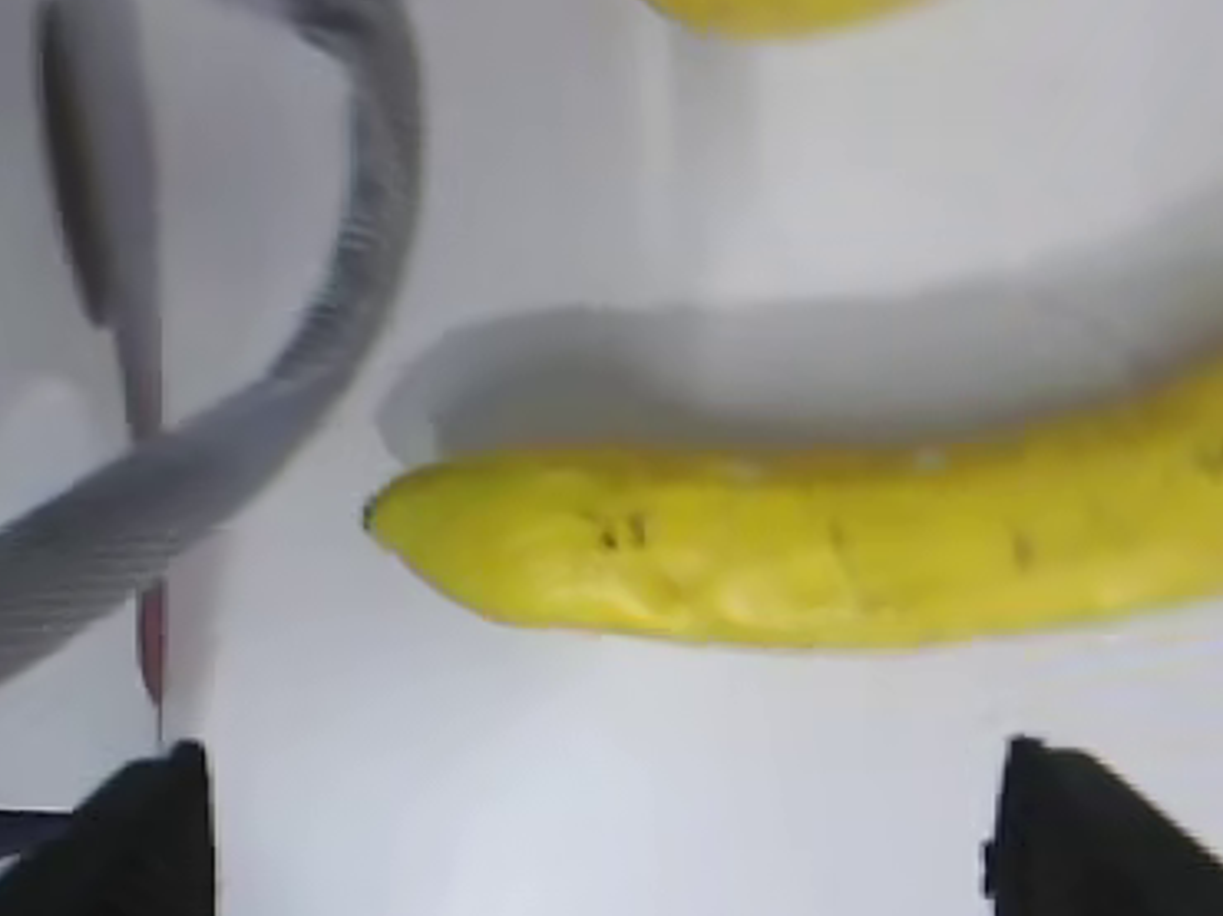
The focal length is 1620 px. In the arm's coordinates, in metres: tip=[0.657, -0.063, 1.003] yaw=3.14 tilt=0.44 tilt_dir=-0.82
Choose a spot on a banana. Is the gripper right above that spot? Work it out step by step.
Banana: pixel (999, 504)
Where the gripper would land: (862, 570)
Gap right in the picture ≈ 0.022 m
Gap up in the picture ≈ 0.011 m
Picture right, in the arm's axes = (cos(yaw), sin(yaw)) = (cos(3.14), sin(3.14)) = (-1.000, 0.002)
Picture up, in the arm's axes = (-sin(yaw), cos(yaw)) = (-0.002, -1.000)
Move = gap right × picture right + gap up × picture up = 0.022 × (-1.000, 0.002) + 0.011 × (-0.002, -1.000) = (-0.022, -0.011) m
Target = tip + move = (0.657, -0.063) + (-0.022, -0.011) = (0.635, -0.074) m
Length of the move = √((-0.022)² + (-0.011)²) = 0.025 m
Lined up (within 0.02 m)? 0.025 ≥ 0.02, so no
